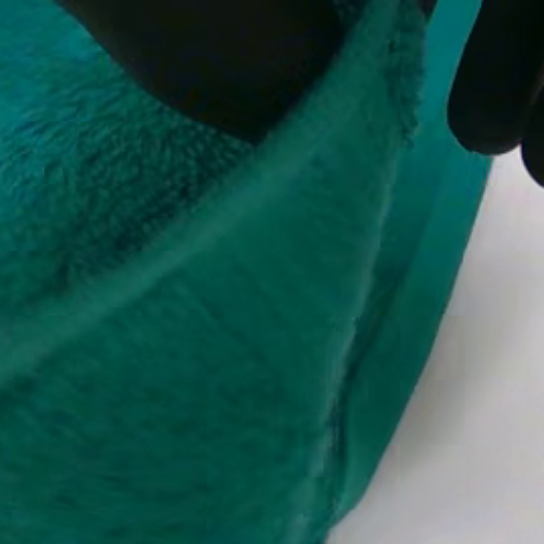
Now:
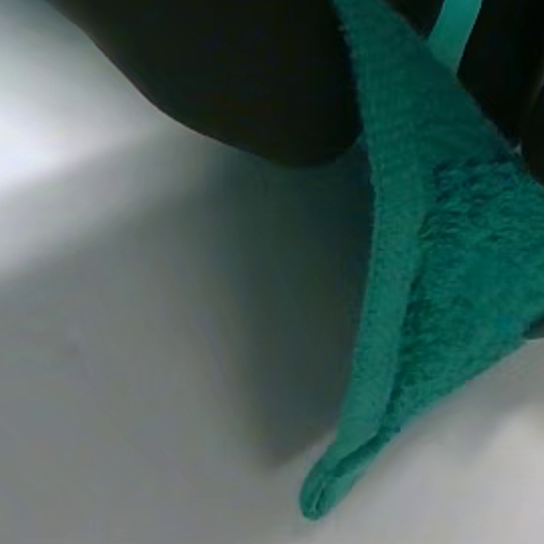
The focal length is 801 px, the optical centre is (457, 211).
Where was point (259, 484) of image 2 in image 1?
out of view
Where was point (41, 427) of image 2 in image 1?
out of view
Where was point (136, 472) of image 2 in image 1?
out of view
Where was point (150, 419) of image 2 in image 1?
out of view
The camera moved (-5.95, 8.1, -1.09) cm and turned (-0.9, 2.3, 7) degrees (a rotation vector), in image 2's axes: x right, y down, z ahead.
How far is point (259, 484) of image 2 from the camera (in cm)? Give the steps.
Same point in image 1: out of view, so can't triangulate
Estimated depth ≈ 14.5 cm
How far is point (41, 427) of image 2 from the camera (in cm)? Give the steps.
Same point in image 1: out of view, so can't triangulate
Estimated depth ≈ 13.3 cm
